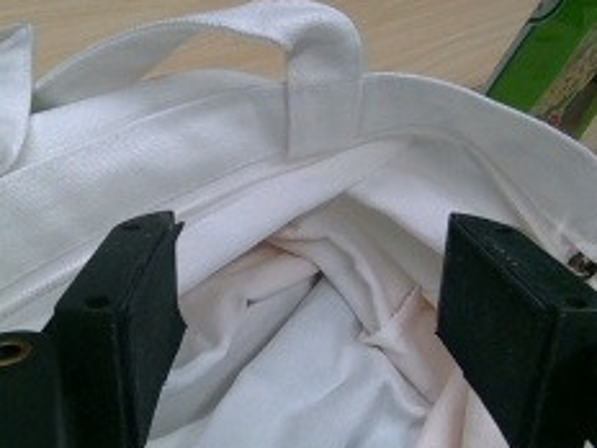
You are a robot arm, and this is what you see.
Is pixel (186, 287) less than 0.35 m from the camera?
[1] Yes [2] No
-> [1]
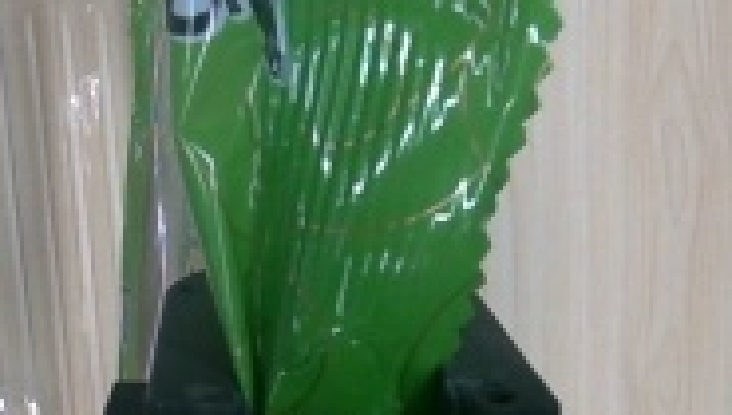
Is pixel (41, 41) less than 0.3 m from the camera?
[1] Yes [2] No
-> [1]
